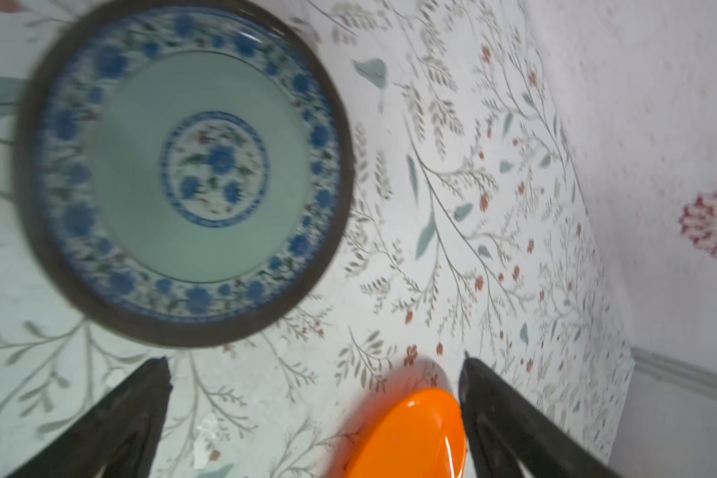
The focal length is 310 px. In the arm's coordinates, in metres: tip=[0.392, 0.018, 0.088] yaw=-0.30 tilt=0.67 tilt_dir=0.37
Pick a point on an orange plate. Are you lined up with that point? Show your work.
Orange plate: pixel (414, 444)
Where the gripper would land if it went straight down: (229, 294)
Gap right in the picture ≈ 0.153 m
Gap up in the picture ≈ -0.150 m
Picture right, in the arm's axes = (cos(yaw), sin(yaw)) = (cos(-0.30), sin(-0.30)) = (0.955, -0.296)
Picture up, in the arm's axes = (-sin(yaw), cos(yaw)) = (0.296, 0.955)
Move = gap right × picture right + gap up × picture up = 0.153 × (0.955, -0.296) + (-0.150) × (0.296, 0.955) = (0.102, -0.189) m
Target = tip + move = (0.392, 0.018) + (0.102, -0.189) = (0.494, -0.171) m
Distance to move = √(0.102² + (-0.189)²) = 0.215 m
Lined up (within 0.02 m)? 0.215 ≥ 0.02, so no
